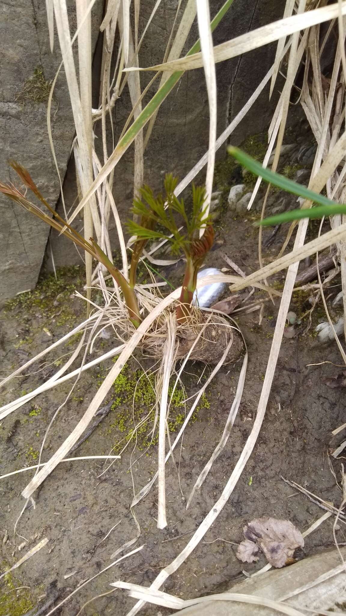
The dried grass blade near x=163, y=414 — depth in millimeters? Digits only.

345

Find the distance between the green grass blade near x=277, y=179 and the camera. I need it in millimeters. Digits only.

236

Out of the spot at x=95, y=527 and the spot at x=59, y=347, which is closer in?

spot at x=95, y=527

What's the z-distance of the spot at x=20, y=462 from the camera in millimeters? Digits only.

397

